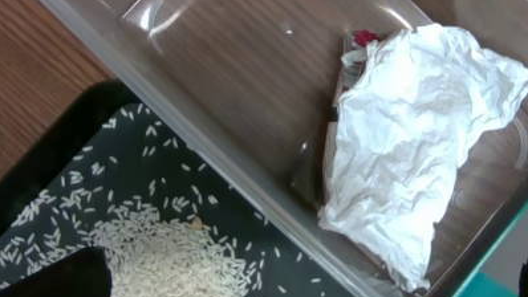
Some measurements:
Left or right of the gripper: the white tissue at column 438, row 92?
Right.
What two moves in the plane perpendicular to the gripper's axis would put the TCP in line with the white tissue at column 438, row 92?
Right by 7.8 cm; down by 3.3 cm.
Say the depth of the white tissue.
27.6 cm.
